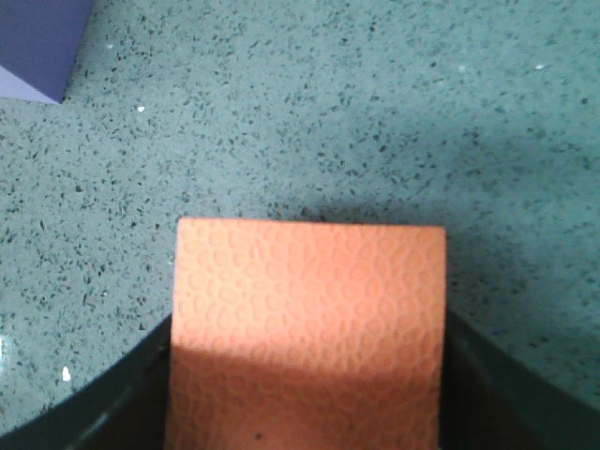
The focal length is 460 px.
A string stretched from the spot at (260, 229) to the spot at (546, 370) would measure 11.8 centimetres.
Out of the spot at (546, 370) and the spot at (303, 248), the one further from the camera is the spot at (546, 370).
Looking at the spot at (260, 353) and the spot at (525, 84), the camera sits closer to the spot at (260, 353).
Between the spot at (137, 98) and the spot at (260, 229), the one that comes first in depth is the spot at (260, 229).
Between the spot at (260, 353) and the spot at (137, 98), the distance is 15.1 centimetres.
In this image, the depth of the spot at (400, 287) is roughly 8.7 centimetres.
